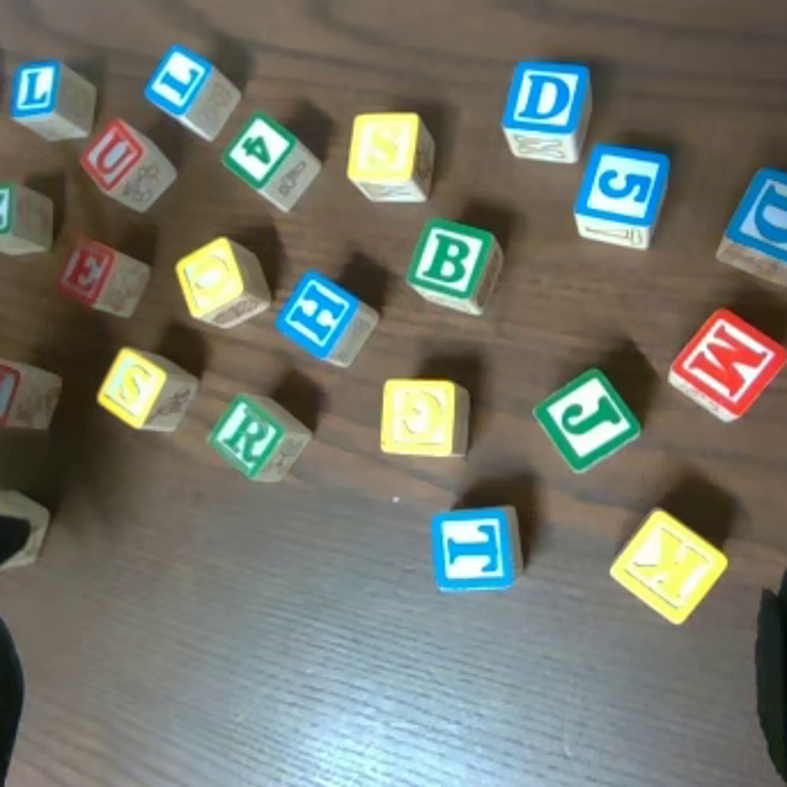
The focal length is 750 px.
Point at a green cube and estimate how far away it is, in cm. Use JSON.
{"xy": [455, 267], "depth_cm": 30.8}
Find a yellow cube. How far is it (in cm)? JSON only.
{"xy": [668, 565], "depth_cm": 26.7}
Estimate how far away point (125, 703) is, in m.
0.368
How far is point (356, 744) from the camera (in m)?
0.326
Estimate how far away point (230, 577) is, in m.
0.357
